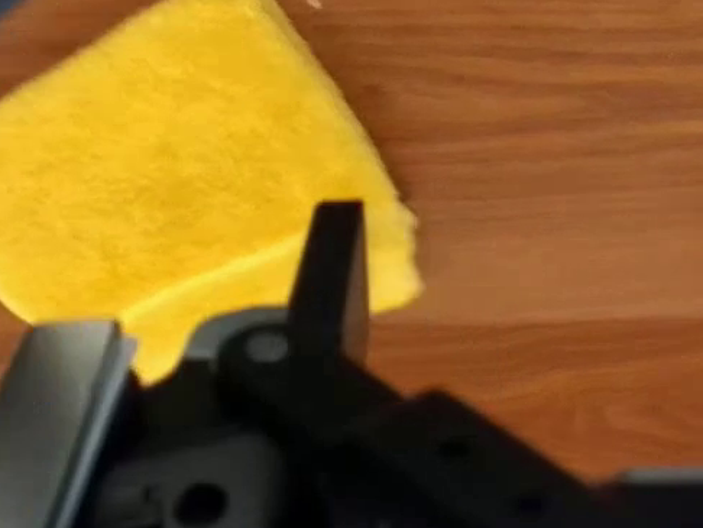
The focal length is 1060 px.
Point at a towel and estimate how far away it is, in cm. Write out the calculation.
Pixel: (122, 190)
Opposite edges: (17, 315), (350, 110)
Span in pixels = √((350 − 17)² + (315 − 110)²) = 391 px
Physical span ≈ 17.5 cm
Distance = focal length × physical span ÷ span in pixels = 1060 × 17.5 ÷ 391 = 47.4 cm
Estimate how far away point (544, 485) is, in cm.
8.6
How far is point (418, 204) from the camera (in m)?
0.512
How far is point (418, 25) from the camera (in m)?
0.481
